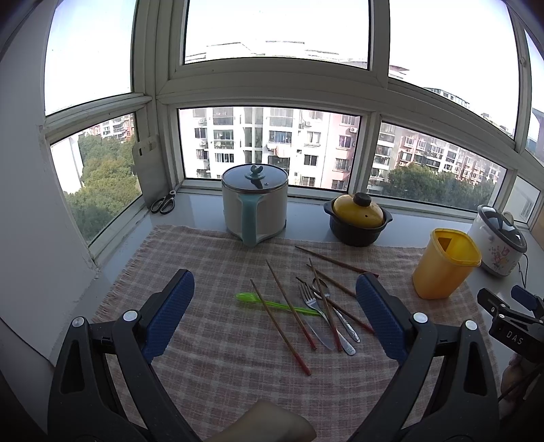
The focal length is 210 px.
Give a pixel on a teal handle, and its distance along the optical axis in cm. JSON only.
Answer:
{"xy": [254, 207], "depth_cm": 44.1}

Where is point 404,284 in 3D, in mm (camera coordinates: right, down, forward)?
(318, 167, 412)

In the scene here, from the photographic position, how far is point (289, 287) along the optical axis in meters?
0.419

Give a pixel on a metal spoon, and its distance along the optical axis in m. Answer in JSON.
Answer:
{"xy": [348, 327], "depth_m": 0.335}

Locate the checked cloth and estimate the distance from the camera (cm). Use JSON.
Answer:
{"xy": [221, 357], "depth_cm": 28.3}

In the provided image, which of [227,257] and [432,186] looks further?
[432,186]

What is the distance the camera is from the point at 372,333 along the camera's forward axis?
319mm

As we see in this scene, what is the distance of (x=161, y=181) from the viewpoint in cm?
68.8

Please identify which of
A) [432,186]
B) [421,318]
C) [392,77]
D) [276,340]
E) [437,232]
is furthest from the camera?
[432,186]

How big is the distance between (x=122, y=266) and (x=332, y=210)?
565 mm

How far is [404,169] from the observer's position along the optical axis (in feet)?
2.147

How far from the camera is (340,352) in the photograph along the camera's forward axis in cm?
29.4

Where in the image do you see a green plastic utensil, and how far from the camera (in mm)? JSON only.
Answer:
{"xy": [272, 304], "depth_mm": 374}

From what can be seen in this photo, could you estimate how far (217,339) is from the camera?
311 mm

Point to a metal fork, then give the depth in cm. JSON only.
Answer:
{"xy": [307, 299], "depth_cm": 39.1}

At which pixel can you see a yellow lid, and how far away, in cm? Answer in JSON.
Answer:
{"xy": [357, 221], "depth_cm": 48.6}

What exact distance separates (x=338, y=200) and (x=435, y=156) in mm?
477

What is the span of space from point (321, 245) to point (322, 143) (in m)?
0.340

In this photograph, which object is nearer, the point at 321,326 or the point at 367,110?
the point at 321,326

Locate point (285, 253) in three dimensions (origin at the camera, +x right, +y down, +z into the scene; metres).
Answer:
(0.031, 0.093, 0.503)

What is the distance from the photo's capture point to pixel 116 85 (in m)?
0.416

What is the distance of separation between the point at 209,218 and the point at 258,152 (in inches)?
11.09

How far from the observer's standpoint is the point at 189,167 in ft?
2.501
